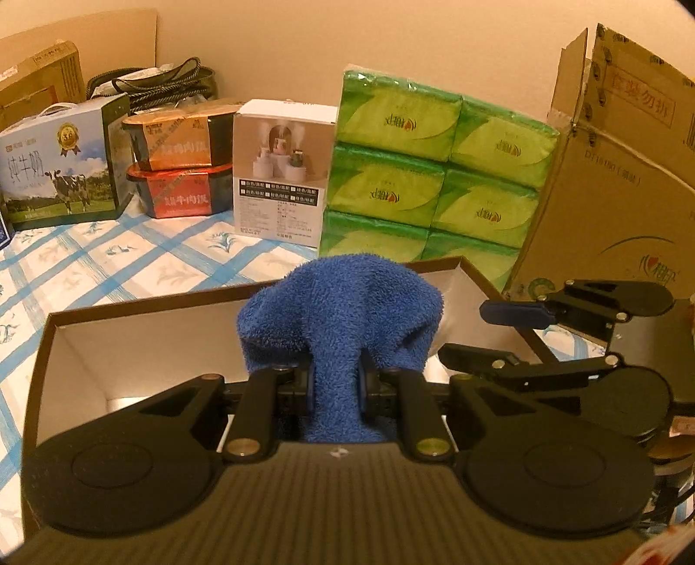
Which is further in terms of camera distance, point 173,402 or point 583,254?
point 583,254

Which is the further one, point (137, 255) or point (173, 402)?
point (137, 255)

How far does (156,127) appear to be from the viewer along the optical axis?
1.240 ft

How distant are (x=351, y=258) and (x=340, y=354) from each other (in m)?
0.047

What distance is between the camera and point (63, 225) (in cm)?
42.3

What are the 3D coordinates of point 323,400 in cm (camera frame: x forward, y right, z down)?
(11.5, -0.6, 4.7)

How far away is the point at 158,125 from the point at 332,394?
447 millimetres

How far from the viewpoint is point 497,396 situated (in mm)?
82

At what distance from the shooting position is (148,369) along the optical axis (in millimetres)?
219

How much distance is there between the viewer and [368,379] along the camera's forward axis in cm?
10.4

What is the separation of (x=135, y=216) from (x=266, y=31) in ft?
2.725

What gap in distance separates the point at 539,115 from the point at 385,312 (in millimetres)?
839

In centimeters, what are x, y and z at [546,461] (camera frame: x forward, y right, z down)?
(4.7, 4.2, 3.7)

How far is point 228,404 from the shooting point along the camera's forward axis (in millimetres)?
91

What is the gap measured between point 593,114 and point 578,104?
0.065 ft

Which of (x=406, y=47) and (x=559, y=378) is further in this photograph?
(x=406, y=47)

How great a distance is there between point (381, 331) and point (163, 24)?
1663 millimetres

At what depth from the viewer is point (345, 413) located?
11.2 cm

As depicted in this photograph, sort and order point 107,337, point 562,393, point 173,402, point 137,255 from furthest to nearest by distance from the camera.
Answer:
point 137,255 > point 107,337 > point 562,393 > point 173,402

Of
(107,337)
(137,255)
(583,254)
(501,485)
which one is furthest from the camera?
(137,255)

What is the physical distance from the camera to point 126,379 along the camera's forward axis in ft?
0.711

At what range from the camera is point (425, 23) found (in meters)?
0.656

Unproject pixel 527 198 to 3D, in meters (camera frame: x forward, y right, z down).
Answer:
(0.339, 0.231, -0.092)
